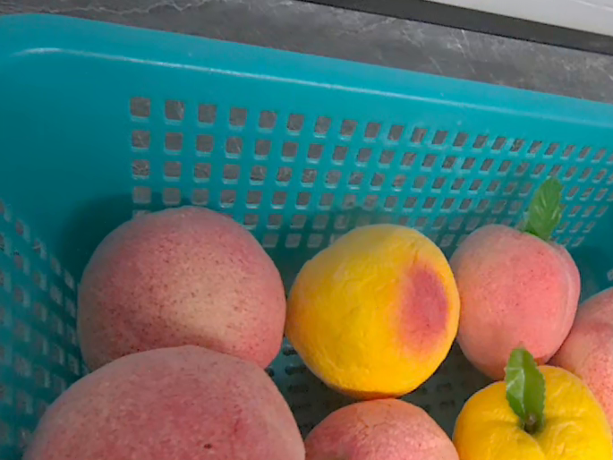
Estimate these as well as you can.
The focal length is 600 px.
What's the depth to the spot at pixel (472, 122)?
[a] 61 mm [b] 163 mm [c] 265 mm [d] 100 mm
[c] 265 mm
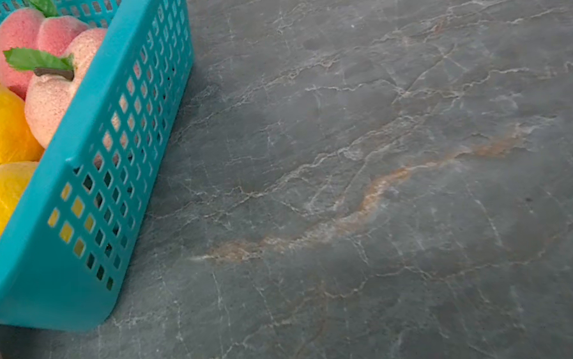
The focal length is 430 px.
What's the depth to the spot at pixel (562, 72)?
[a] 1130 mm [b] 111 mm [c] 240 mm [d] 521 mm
[c] 240 mm
